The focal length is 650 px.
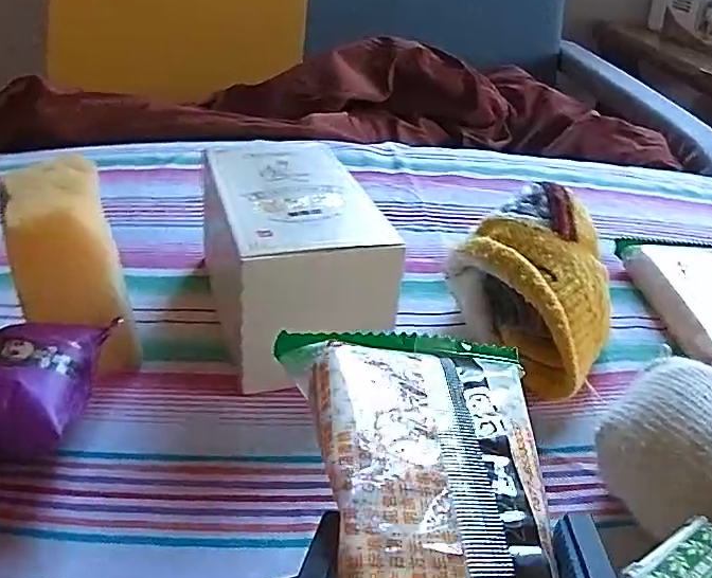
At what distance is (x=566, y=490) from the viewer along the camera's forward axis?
0.576 ft

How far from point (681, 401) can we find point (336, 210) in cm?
12.1

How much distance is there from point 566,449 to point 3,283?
0.761 ft

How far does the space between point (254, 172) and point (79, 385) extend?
0.344ft

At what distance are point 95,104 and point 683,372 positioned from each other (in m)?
0.404

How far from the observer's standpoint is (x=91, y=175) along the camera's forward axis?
195 millimetres

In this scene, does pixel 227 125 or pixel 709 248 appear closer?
pixel 709 248

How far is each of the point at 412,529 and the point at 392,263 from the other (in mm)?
107

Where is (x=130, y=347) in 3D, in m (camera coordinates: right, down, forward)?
(-0.075, 0.018, 0.208)

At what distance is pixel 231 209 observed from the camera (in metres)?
0.208

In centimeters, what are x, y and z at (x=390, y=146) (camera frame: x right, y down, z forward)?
(2.1, -9.2, 41.2)

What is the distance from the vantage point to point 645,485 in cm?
14.9

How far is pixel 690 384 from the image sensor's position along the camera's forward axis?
15.6 centimetres

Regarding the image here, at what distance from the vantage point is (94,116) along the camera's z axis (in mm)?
412

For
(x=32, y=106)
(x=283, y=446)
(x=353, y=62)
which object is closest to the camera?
(x=283, y=446)

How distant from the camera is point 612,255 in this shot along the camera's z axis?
31.0cm

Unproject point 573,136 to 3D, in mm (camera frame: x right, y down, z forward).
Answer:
(203, -150, 588)

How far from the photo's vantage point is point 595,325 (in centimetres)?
21.3

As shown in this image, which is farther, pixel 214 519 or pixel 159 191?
pixel 159 191

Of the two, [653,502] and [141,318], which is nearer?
[653,502]

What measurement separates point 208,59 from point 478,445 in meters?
0.846

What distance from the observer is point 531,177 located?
1.274 feet

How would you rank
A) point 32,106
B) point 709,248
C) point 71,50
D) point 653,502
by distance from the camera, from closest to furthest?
point 653,502, point 709,248, point 32,106, point 71,50
